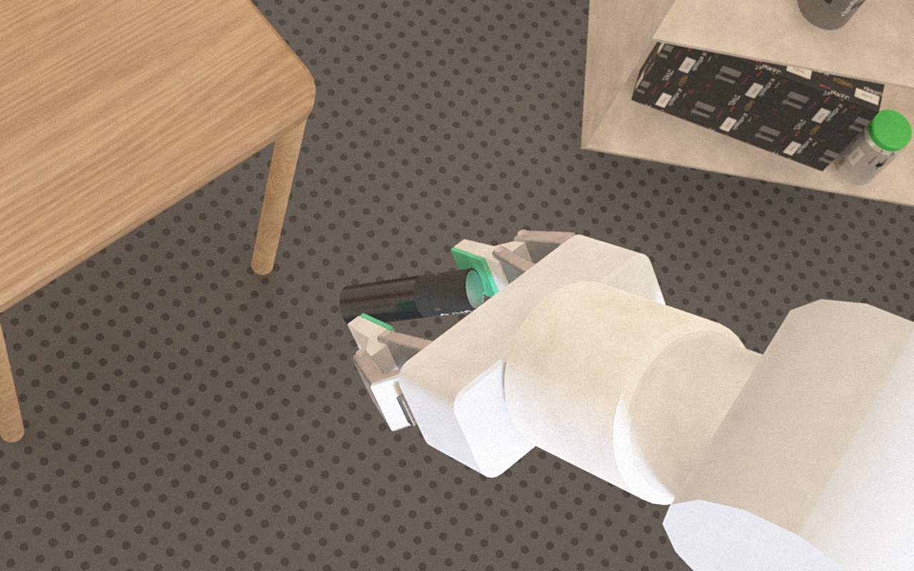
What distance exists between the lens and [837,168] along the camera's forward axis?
86.25 inches

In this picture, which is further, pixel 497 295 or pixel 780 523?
pixel 497 295

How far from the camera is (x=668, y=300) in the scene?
81.60 inches

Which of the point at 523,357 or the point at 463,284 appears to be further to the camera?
the point at 463,284

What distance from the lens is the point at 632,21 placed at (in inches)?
76.88

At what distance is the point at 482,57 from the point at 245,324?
0.536 meters

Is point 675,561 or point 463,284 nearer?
point 463,284

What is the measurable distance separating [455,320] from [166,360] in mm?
381

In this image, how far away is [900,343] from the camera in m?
0.506

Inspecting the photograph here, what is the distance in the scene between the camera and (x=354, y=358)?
682mm

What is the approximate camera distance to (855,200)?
7.202 ft

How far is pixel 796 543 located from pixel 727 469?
0.113ft

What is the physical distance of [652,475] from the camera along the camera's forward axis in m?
0.563

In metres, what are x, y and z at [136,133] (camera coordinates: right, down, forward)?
(-0.321, -0.152, 1.502)

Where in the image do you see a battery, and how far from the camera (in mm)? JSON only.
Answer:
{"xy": [413, 296], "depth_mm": 726}

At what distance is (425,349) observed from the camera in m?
0.647

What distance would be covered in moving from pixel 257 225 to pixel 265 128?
1.546 feet

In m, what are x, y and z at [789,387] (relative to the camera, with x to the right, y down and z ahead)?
(0.113, 0.035, 0.508)
